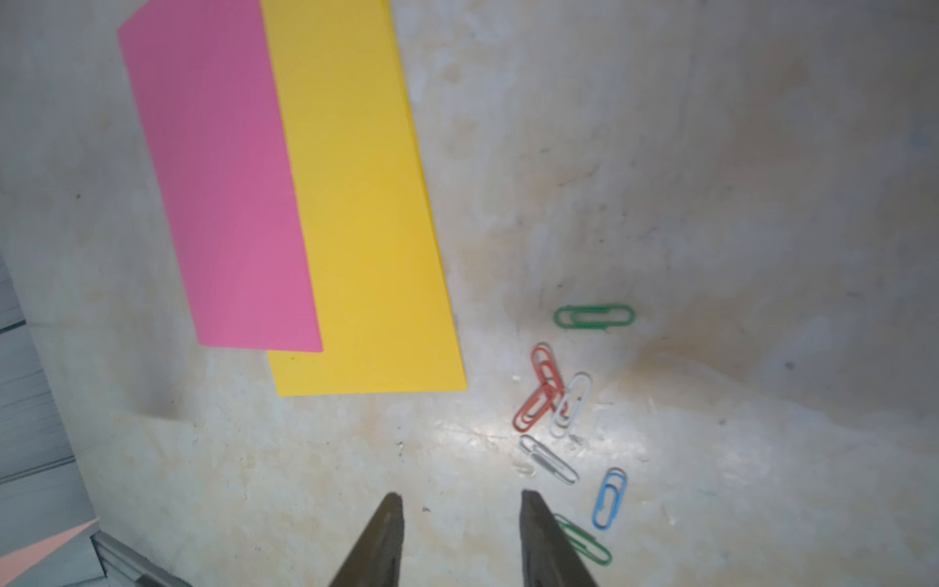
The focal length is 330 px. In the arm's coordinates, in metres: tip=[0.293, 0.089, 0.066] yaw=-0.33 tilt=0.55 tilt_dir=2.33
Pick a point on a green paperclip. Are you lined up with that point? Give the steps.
Green paperclip: at (575, 310)
Spot straight below the gripper: (526, 413)
Gap right in the picture ≈ 0.017 m
Gap up in the picture ≈ 0.043 m
Picture right, in the arm's axes = (cos(yaw), sin(yaw)) = (cos(-0.33), sin(-0.33)) = (0.946, -0.324)
Picture up, in the arm's axes = (-sin(yaw), cos(yaw)) = (0.324, 0.946)
Move = gap right * picture right + gap up * picture up = 0.017 * (0.946, -0.324) + 0.043 * (0.324, 0.946) = (0.030, 0.035) m
Target = tip + move = (0.293, 0.089) + (0.030, 0.035) = (0.323, 0.124) m
Length of the move = sqrt(0.030^2 + 0.035^2) = 0.046 m
Lined up (within 0.02 m)? 0.046 >= 0.02, so no
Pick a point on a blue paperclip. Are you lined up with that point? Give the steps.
Blue paperclip: at (614, 471)
Spot straight below the gripper: (526, 413)
Gap right in the picture ≈ 0.036 m
Gap up in the picture ≈ -0.016 m
Picture right, in the arm's axes = (cos(yaw), sin(yaw)) = (cos(-0.33), sin(-0.33)) = (0.946, -0.324)
Picture up, in the arm's axes = (-sin(yaw), cos(yaw)) = (0.324, 0.946)
Move = gap right * picture right + gap up * picture up = 0.036 * (0.946, -0.324) + (-0.016) * (0.324, 0.946) = (0.029, -0.027) m
Target = tip + move = (0.293, 0.089) + (0.029, -0.027) = (0.322, 0.062) m
Length of the move = sqrt(0.029^2 + (-0.027)^2) = 0.040 m
Lined up (within 0.02 m)? 0.040 >= 0.02, so no
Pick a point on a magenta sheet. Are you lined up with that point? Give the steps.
Magenta sheet: at (193, 45)
Spot straight below the gripper: (526, 413)
Gap right in the picture ≈ -0.201 m
Gap up in the picture ≈ 0.168 m
Picture right, in the arm's axes = (cos(yaw), sin(yaw)) = (cos(-0.33), sin(-0.33)) = (0.946, -0.324)
Picture up, in the arm's axes = (-sin(yaw), cos(yaw)) = (0.324, 0.946)
Move = gap right * picture right + gap up * picture up = -0.201 * (0.946, -0.324) + 0.168 * (0.324, 0.946) = (-0.136, 0.224) m
Target = tip + move = (0.293, 0.089) + (-0.136, 0.224) = (0.157, 0.313) m
Length of the move = sqrt((-0.136)^2 + 0.224^2) = 0.262 m
Lined up (within 0.02 m)? 0.262 >= 0.02, so no
